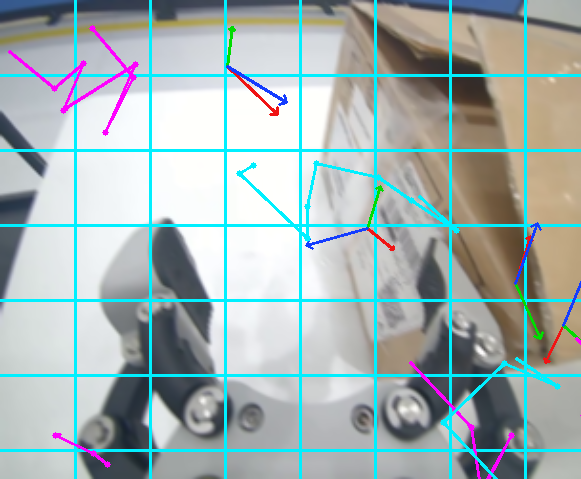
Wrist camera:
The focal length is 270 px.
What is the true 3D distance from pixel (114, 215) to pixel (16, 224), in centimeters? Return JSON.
{"result_cm": 40.3}
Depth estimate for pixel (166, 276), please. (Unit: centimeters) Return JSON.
{"result_cm": 9.2}
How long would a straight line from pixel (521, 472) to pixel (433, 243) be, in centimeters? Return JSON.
{"result_cm": 7.8}
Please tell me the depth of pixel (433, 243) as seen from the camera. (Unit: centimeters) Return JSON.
{"result_cm": 11.1}
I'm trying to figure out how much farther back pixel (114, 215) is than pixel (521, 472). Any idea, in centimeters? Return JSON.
{"result_cm": 21.9}
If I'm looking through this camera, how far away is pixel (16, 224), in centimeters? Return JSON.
{"result_cm": 49.8}
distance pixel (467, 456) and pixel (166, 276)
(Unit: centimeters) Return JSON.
{"result_cm": 10.2}
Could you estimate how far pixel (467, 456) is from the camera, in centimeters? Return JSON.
{"result_cm": 6.5}
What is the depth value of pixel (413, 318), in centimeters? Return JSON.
{"result_cm": 14.4}
